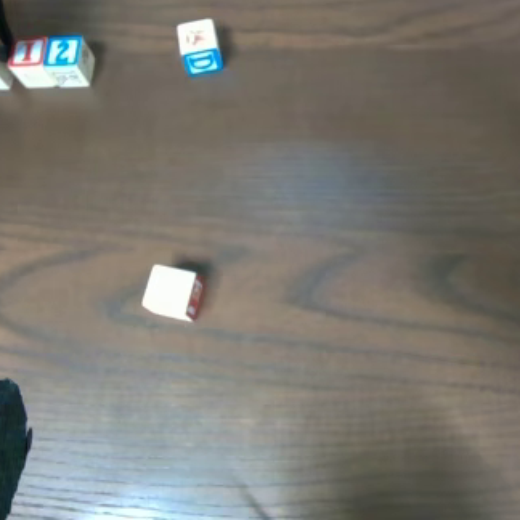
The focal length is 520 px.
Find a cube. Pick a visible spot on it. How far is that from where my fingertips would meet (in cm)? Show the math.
Where the fingertips would meet: at (268, 420), depth ≈ 9.5 cm
Cube: at (198, 32), depth ≈ 42.2 cm
Forward = object depth − fingertip depth = 42.2 − 9.5 = 32.7 cm
Right of the fingertips ≈ -5.8 cm
Down from the fingertips ≈ -19.4 cm
Distance = √(forward² + right² + down²) = √(32.7² + (-5.8)² + (-19.4)²) = 38.5 cm
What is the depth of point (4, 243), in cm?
40.7
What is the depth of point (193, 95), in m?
0.438
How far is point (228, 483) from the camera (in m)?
0.337
